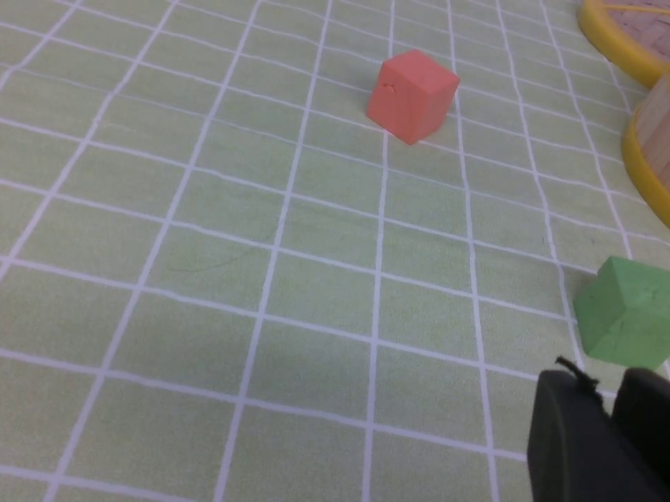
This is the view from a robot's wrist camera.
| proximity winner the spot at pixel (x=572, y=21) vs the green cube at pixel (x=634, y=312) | the green cube at pixel (x=634, y=312) |
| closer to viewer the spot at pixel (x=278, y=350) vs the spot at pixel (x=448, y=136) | the spot at pixel (x=278, y=350) |
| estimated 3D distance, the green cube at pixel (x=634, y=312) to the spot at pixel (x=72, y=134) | 0.27 metres |
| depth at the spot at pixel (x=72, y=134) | 0.30 metres |
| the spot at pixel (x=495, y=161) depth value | 0.39 metres |
